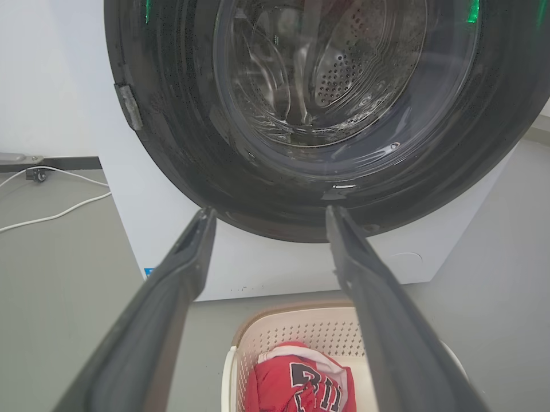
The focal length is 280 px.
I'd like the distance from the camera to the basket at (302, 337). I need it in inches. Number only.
19.8
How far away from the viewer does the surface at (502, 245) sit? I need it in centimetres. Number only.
79.5
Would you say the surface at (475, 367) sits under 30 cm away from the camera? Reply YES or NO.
NO
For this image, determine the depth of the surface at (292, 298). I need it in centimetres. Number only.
62.5
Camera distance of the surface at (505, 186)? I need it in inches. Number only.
40.3
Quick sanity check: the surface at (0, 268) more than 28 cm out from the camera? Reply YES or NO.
YES
